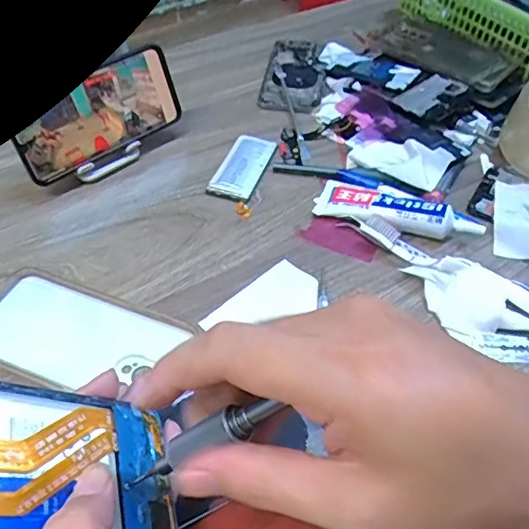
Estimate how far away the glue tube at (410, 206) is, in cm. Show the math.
Edges: (317, 197), (485, 231)
Real size ≈ 14.9 cm
Size in pixels = sqrt((485 - 317)^2 + (231 - 197)^2) = 171 px
Focal length ≈ 550 px
Distance = focal length * real size / size in pixels = 550 * 14.9 / 171 = 47.9 cm
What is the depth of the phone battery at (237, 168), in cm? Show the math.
Edges: (259, 138), (224, 197)
Real size ≈ 6.6 cm
Size in pixels = sqrt((259 - 224)^2 + (197 - 138)^2) = 69 px
Distance = focal length * real size / size in pixels = 550 * 6.6 / 69 = 52.6 cm
